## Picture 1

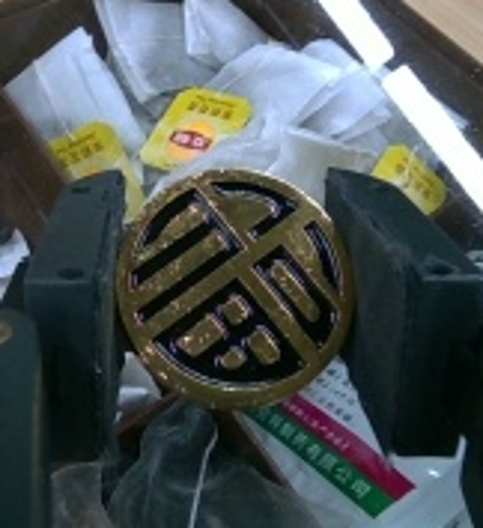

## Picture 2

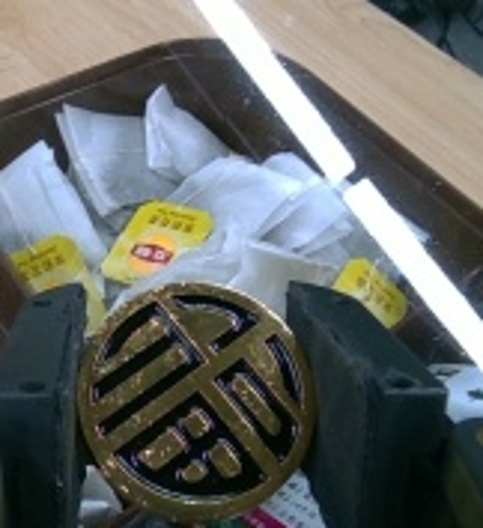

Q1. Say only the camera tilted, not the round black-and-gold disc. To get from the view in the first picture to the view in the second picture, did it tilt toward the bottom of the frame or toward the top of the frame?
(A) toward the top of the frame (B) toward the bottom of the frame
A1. A

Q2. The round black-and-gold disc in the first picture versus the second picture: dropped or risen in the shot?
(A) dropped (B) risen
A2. B

